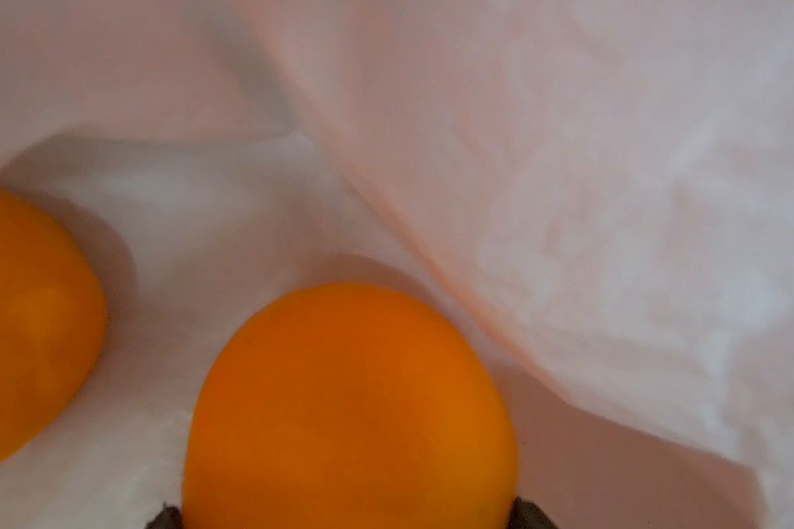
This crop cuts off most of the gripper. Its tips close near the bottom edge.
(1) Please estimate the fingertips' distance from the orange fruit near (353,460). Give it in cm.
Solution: 2.1
